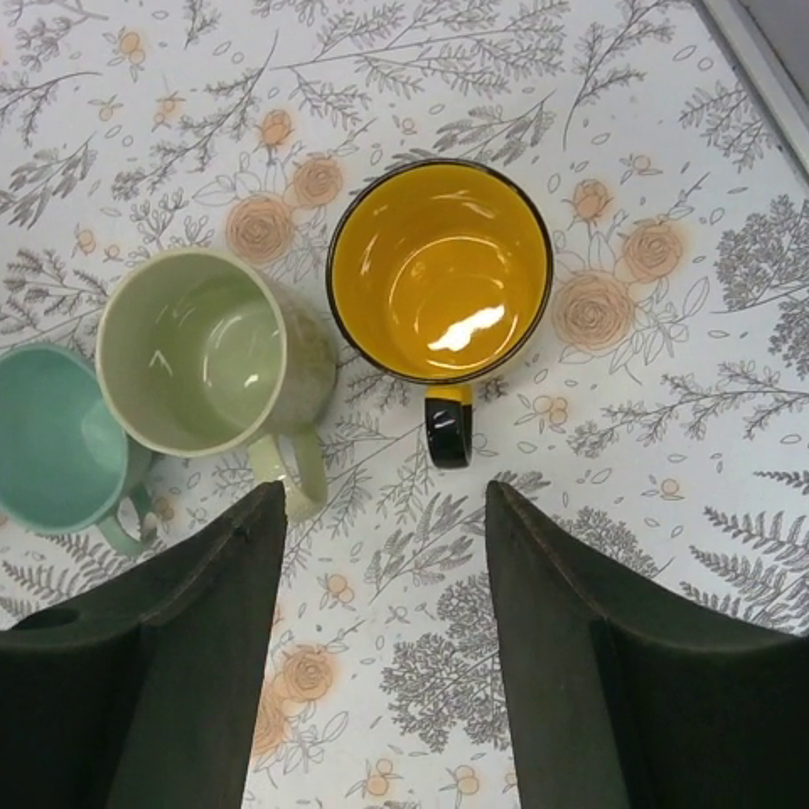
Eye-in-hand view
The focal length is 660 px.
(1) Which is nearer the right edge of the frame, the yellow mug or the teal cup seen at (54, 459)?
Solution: The yellow mug.
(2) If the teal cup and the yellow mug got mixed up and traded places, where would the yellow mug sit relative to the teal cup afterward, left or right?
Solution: Left.
